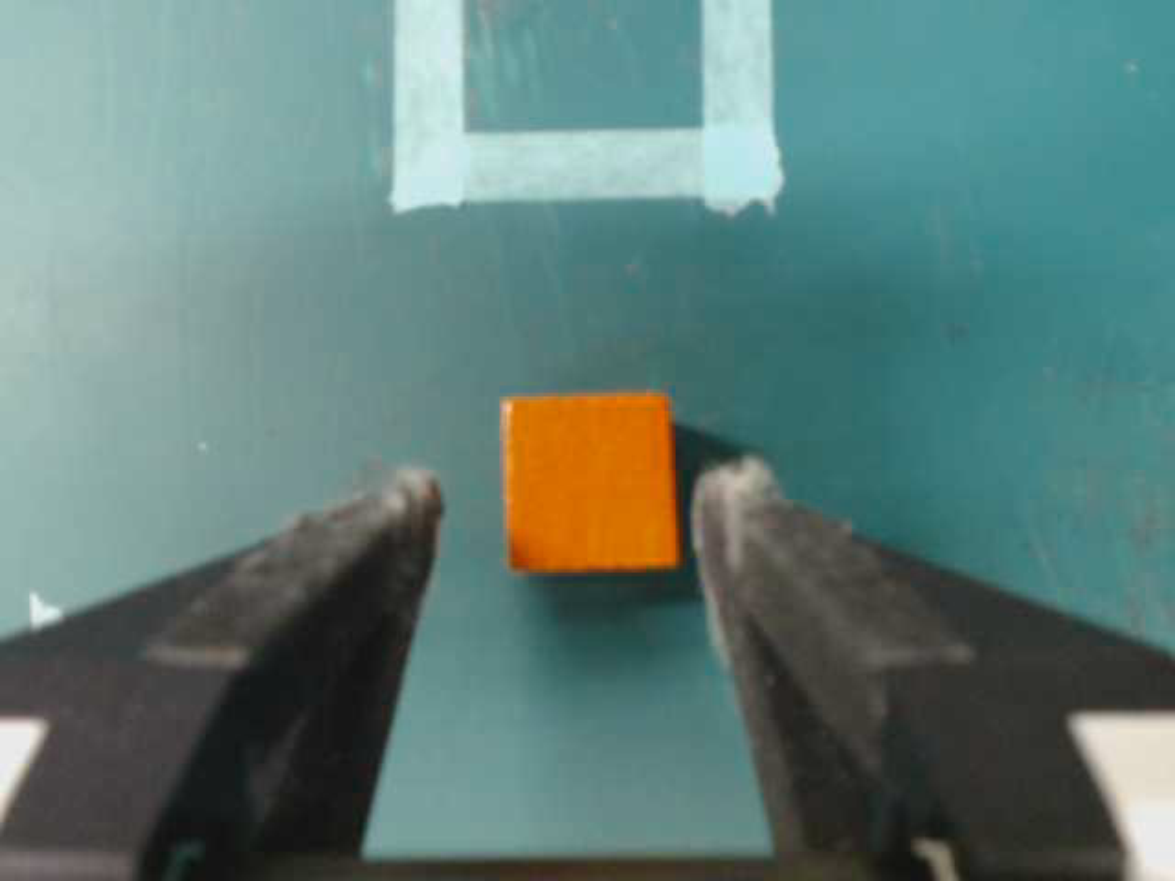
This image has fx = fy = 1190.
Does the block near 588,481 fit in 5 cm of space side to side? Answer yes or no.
Yes.
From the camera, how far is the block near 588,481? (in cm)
17.1
